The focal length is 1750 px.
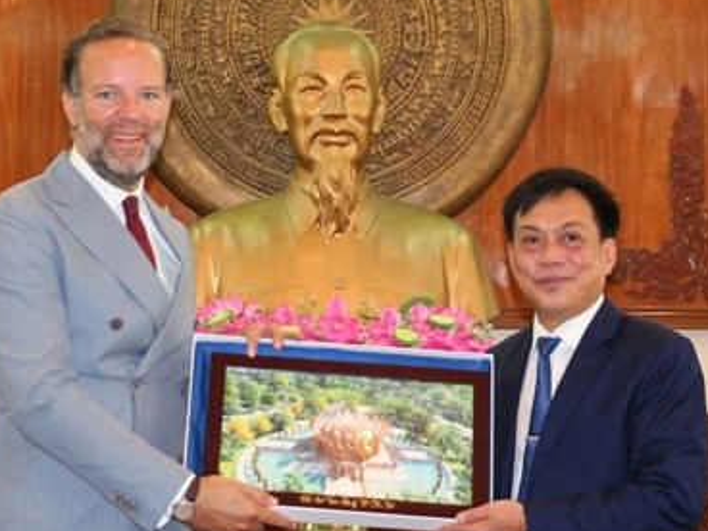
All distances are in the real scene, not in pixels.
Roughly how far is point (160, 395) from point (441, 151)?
1.98 metres

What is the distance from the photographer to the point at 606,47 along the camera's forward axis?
15.0 feet

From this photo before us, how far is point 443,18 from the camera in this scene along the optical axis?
450 cm

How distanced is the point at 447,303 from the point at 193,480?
1.44 metres

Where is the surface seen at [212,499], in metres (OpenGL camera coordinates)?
(-0.21, -0.34, -2.58)

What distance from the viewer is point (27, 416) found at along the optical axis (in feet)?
8.12

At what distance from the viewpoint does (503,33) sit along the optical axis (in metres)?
4.49

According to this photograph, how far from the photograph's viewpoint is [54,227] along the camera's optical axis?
2578 mm

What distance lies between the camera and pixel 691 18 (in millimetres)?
4564

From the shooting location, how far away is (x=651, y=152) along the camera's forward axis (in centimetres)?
455

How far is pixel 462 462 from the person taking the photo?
8.80 feet

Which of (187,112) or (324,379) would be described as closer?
(324,379)

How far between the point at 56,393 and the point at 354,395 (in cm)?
51

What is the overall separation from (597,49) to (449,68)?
0.40m

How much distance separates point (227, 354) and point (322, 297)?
1.23 m

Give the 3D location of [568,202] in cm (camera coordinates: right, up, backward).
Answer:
(32, 9, -265)

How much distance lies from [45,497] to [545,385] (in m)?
0.75

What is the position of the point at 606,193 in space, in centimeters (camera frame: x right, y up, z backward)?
(39, 11, -269)

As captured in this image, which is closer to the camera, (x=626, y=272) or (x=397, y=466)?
(x=397, y=466)

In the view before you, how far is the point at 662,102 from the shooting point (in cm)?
456

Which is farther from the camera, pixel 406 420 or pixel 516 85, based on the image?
pixel 516 85
